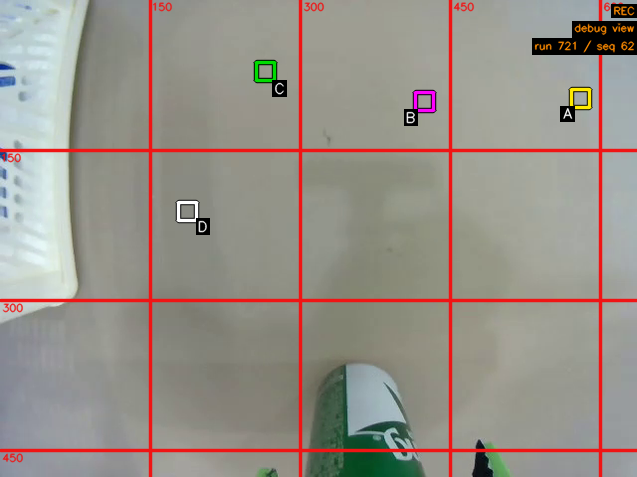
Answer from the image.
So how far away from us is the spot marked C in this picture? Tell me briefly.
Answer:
About 18.2 centimetres from the camera.
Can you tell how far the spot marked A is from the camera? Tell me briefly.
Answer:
19.4 centimetres, roughly.
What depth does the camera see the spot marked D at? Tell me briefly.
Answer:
Looks like 21.0 centimetres.
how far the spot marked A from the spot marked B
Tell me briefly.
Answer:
Somewhere around 12.7 centimetres.
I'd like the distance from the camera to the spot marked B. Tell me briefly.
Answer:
19.4 centimetres.
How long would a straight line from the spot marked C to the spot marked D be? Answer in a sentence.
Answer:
My estimate is 9.5 centimetres.
